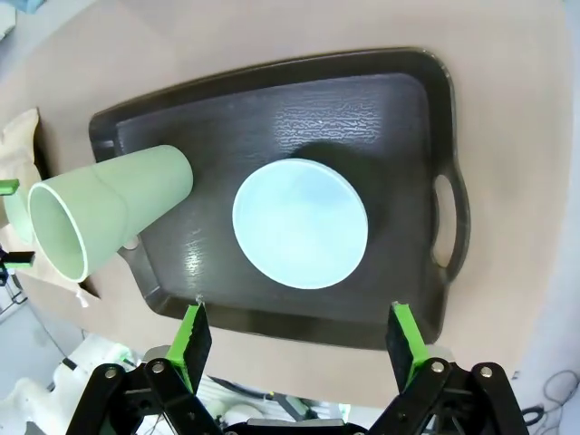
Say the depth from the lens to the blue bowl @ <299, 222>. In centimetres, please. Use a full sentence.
Looking through the camera, the blue bowl @ <299, 222> is about 25.7 cm away.

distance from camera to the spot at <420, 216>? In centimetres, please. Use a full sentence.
Relative to the camera, the spot at <420, 216> sits at a depth of 27.7 cm.

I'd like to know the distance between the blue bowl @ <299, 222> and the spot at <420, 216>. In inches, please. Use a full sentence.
The direct distance between the blue bowl @ <299, 222> and the spot at <420, 216> works out to 4.3 in.

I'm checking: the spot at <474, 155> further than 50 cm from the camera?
Nope.

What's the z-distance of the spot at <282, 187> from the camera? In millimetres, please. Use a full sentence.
From the lens, the spot at <282, 187> is about 248 mm away.

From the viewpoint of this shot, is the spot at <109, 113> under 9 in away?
Nope.

